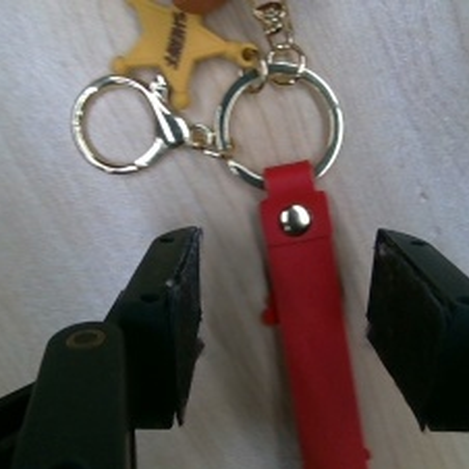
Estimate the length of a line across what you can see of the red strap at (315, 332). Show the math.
Physical span ≈ 1.4 cm
Endpoints: (282, 338), (345, 327)
Span in the image = √((345 − 282)² + (338 − 327)²) = 64 px
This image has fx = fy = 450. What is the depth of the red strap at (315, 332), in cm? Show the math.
Depth = focal length × physical span / span in the image = 450 × 1.4 / 64 = 9.8 cm
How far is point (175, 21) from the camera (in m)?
0.106
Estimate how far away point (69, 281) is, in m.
0.119
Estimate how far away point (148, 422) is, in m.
0.075
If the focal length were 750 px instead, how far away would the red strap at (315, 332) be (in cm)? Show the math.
Depth = focal length × physical span / span in the image = 750 × 1.4 / 64 = 16.4 cm
